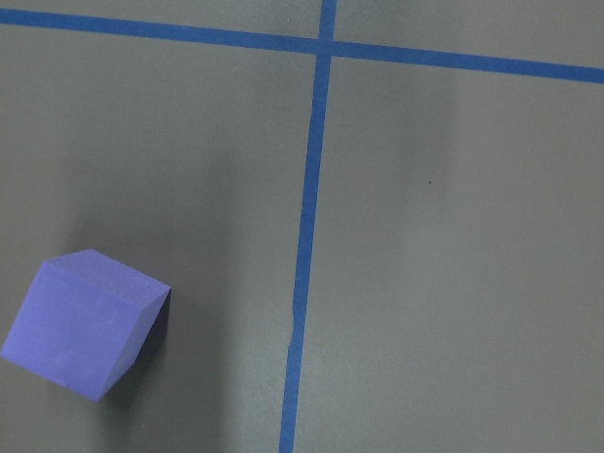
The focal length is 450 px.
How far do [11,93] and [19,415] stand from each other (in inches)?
8.71

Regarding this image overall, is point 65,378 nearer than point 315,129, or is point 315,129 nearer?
point 65,378

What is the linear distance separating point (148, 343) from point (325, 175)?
0.17 metres

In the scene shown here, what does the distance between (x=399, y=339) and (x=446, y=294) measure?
4.6 cm

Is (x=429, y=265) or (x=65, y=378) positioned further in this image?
(x=429, y=265)

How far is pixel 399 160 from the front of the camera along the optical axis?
309 mm

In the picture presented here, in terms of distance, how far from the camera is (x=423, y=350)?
31.8 centimetres

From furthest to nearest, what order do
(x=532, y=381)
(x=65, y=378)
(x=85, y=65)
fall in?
1. (x=532, y=381)
2. (x=85, y=65)
3. (x=65, y=378)

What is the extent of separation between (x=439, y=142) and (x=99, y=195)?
23.4 cm

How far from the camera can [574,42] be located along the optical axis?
12.10 inches

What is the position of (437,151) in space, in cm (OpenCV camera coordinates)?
(9.3, -5.2, 31.0)

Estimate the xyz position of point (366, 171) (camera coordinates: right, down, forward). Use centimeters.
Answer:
(4.4, -3.8, 30.9)

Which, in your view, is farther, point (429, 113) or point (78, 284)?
point (429, 113)

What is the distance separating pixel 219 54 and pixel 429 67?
0.14 m

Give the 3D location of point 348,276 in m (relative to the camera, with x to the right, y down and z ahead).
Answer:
(0.032, 0.035, 0.313)

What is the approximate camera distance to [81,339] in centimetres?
24.6

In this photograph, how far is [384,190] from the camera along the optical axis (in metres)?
0.31

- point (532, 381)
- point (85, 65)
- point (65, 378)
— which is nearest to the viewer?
point (65, 378)

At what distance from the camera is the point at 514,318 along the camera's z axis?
319 millimetres

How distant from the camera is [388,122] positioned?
1.009 feet

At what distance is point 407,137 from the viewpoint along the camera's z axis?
1.012 ft

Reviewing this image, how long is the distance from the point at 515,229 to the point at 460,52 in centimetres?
12.7

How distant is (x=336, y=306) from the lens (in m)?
0.32
